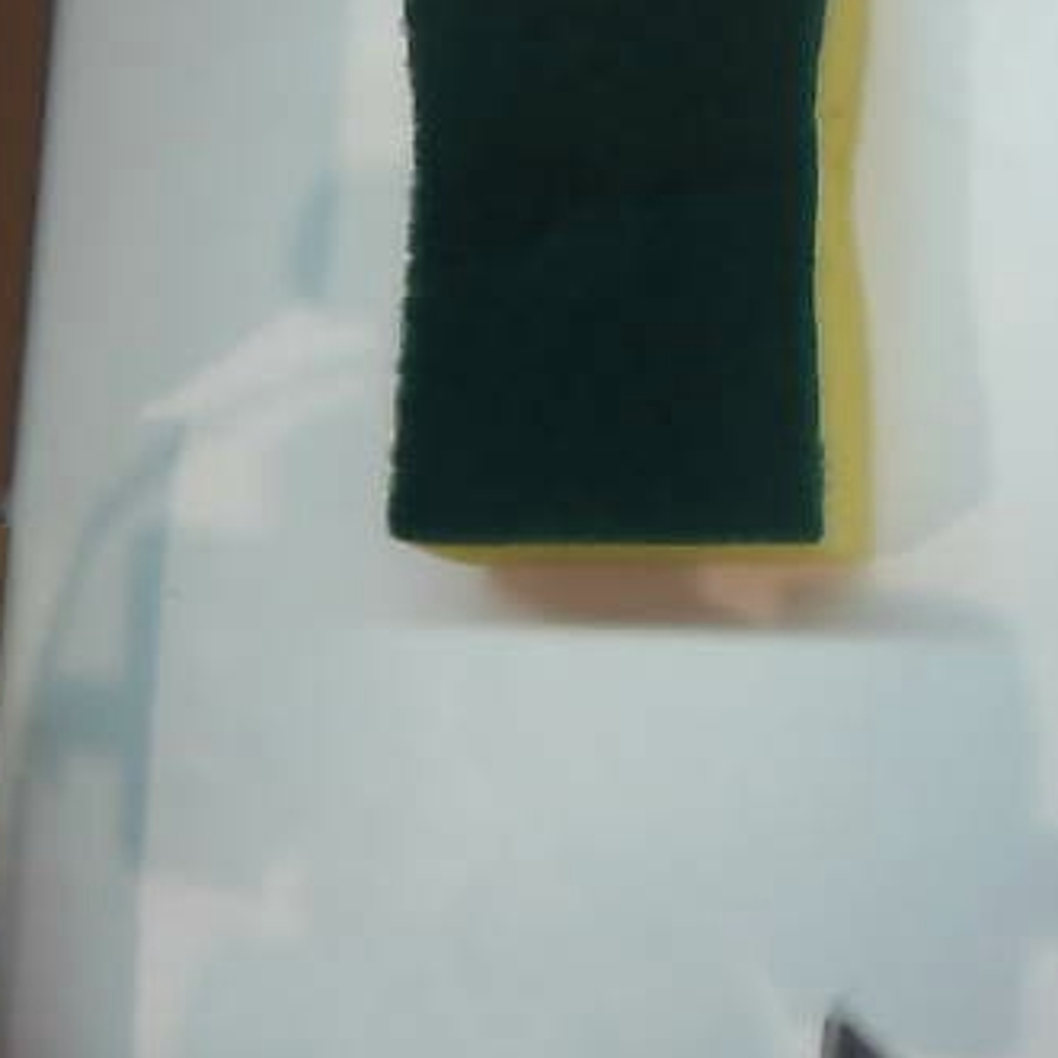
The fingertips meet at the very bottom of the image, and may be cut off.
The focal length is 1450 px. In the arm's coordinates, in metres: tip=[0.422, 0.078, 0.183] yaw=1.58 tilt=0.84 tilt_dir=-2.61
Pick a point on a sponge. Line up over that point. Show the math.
Sponge: pixel (631, 186)
Going straight down, the gripper lands at: (898, 853)
Gap right in the picture ≈ -0.029 m
Gap up in the picture ≈ 0.097 m
Picture right, in the arm's axes = (cos(yaw), sin(yaw)) = (cos(1.58), sin(1.58)) = (-0.009, 1.000)
Picture up, in the arm's axes = (-sin(yaw), cos(yaw)) = (-1.000, -0.009)
Move = gap right × picture right + gap up × picture up = -0.029 × (-0.009, 1.000) + 0.097 × (-1.000, -0.009) = (-0.097, -0.030) m
Target = tip + move = (0.422, 0.078) + (-0.097, -0.030) = (0.325, 0.048) m
Length of the move = √((-0.097)² + (-0.030)²) = 0.102 m
Lined up to begin with (within 0.02 m)? 0.102 ≥ 0.02, so no
